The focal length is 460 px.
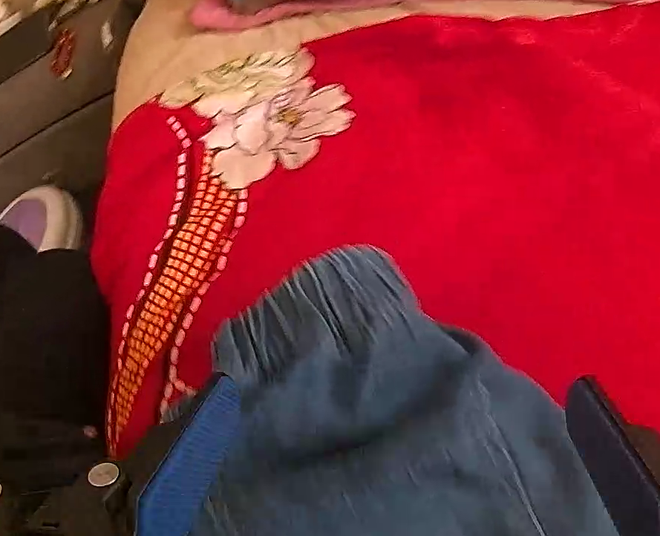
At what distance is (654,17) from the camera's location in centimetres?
29.3

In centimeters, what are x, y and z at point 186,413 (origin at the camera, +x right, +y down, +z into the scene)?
(-3.4, 3.3, 9.8)

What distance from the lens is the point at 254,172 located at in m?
0.266

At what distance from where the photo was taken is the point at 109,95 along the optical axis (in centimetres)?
55.6

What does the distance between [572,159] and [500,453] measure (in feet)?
0.574

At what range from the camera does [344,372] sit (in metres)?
0.145

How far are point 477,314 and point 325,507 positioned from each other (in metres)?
0.111

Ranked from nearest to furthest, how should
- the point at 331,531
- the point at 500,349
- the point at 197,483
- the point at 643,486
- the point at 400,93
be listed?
the point at 643,486
the point at 197,483
the point at 331,531
the point at 500,349
the point at 400,93

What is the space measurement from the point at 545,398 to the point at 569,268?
0.075 meters

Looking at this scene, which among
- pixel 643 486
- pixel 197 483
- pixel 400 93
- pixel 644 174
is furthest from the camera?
pixel 400 93

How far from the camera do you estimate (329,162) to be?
0.260m

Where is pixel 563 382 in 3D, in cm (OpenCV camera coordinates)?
(9.9, 5.1, 17.4)

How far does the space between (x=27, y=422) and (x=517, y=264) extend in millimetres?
251

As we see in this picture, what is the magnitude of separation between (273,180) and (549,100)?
18.1cm

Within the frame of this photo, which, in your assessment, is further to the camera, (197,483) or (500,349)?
(500,349)

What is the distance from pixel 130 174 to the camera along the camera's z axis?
0.284 m

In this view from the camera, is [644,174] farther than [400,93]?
No

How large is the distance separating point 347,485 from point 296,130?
0.709ft

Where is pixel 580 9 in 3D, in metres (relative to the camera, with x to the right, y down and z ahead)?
(0.230, -0.251, 0.337)

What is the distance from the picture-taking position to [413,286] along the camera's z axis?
0.213 m

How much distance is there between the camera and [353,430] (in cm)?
14.1

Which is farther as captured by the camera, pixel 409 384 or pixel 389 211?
pixel 389 211

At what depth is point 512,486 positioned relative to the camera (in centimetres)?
14.4
